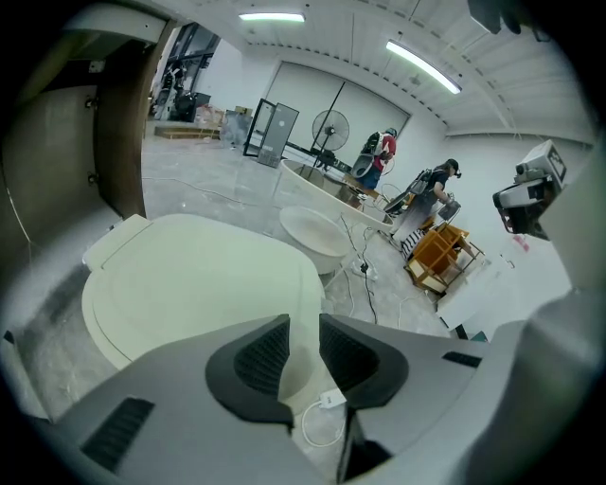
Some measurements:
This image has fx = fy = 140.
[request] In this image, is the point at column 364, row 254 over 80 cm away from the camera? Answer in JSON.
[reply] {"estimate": true}
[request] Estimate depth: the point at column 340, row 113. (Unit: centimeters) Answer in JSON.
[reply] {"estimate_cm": 203.5}
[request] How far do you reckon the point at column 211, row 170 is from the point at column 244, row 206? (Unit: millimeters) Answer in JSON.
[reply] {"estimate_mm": 762}
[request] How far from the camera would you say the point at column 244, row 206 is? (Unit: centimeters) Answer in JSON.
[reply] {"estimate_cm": 103.1}
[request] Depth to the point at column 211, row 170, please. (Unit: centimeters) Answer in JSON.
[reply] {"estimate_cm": 127.7}
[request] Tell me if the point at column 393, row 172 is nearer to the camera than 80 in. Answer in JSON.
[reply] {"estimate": false}
